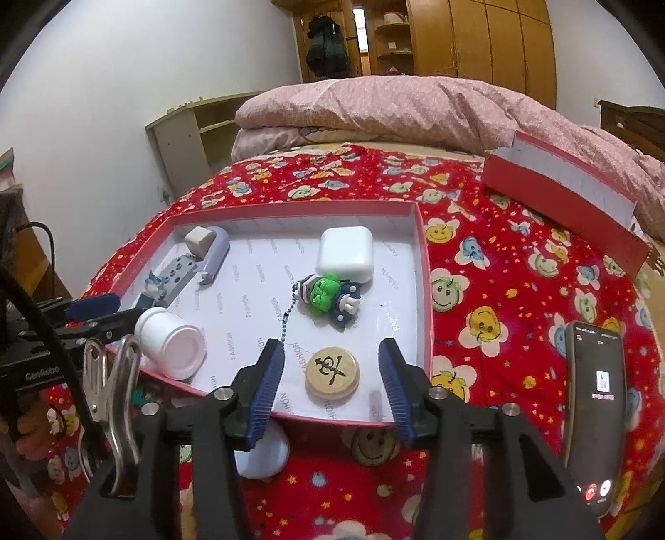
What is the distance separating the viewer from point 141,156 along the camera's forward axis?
1031 mm

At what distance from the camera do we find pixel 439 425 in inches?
2.45

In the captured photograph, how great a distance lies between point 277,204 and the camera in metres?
0.23

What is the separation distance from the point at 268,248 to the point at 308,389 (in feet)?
0.46

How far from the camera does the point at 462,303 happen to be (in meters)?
0.17

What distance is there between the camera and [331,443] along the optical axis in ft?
0.40

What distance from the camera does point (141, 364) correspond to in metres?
0.16

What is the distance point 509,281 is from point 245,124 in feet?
2.85

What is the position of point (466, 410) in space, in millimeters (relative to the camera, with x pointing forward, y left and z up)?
(67, -43, -43)

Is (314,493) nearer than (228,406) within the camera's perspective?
No

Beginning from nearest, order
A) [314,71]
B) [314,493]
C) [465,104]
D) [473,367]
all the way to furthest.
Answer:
[314,493] < [473,367] < [465,104] < [314,71]

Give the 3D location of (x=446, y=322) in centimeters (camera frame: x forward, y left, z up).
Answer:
(16.2, -7.8, -3.0)

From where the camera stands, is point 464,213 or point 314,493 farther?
point 464,213

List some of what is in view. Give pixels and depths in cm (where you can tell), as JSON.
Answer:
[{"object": "green figure keychain", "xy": [328, 293], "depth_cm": 16.6}, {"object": "red box lid", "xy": [570, 191]}, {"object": "shallow red box tray", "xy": [424, 266], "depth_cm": 16.5}, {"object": "white jar", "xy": [171, 345], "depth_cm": 13.2}, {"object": "phone", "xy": [594, 411]}, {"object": "white earbud case", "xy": [345, 254], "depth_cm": 18.7}]

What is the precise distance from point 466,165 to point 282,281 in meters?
0.41

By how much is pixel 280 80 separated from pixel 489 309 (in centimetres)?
305.2

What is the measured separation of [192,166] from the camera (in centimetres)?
116.5

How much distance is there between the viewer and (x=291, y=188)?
0.32 m
